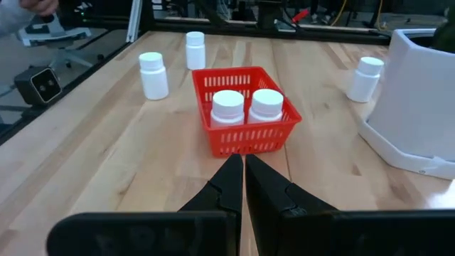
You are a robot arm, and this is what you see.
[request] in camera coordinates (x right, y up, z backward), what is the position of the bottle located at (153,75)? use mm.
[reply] [-114, 81, -366]
